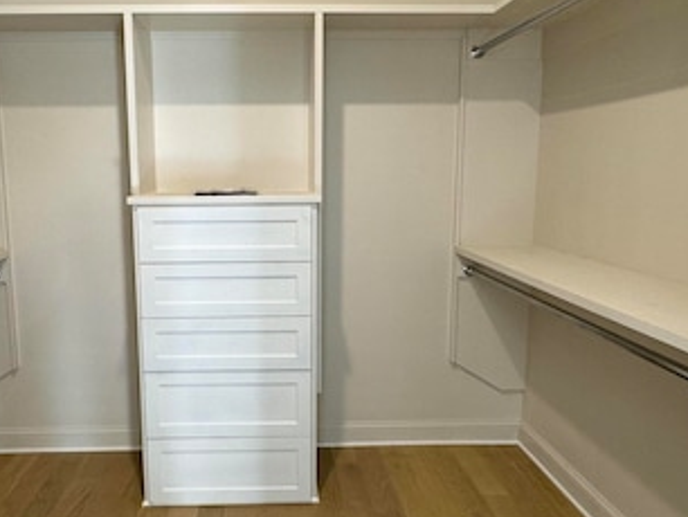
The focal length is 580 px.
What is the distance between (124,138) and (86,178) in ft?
0.78

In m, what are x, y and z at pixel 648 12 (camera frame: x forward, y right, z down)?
(1.85, 0.90, -0.74)

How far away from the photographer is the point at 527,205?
261 centimetres

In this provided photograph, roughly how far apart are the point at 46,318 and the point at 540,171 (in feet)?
7.28

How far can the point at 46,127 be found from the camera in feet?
7.48

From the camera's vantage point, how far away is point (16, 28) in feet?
7.06

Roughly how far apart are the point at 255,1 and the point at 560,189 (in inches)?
56.7

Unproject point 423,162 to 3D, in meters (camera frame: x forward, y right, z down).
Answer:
(2.53, 0.32, -0.41)

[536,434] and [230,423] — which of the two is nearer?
[230,423]

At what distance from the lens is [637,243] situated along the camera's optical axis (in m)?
1.93

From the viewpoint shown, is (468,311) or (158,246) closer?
(158,246)

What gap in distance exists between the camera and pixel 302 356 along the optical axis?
2098mm

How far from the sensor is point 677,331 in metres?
1.27

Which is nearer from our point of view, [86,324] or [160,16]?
[160,16]

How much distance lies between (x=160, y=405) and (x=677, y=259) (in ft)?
5.66

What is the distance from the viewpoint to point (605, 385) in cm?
214

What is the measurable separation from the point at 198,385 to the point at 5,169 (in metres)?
1.24

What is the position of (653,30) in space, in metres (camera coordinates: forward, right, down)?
(1.84, 0.90, -0.68)

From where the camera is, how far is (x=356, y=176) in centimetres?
249

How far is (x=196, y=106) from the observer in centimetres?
233

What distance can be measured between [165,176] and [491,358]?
1641 millimetres
